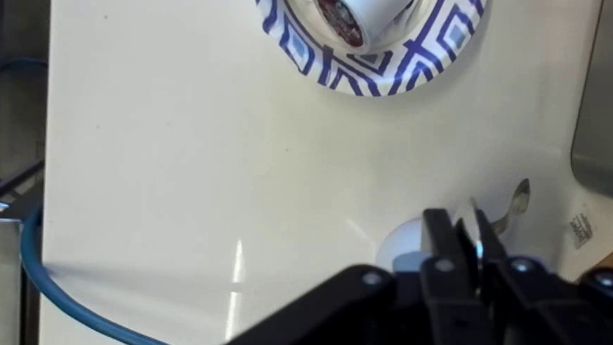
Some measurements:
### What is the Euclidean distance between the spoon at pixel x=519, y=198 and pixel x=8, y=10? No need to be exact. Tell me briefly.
Going straight from the spoon at pixel x=519, y=198 to pixel x=8, y=10 covers 113 centimetres.

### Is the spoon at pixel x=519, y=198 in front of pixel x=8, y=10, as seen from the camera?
yes

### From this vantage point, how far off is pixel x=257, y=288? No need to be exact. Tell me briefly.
Along the camera's viewing axis, pixel x=257, y=288 is 37 centimetres out.

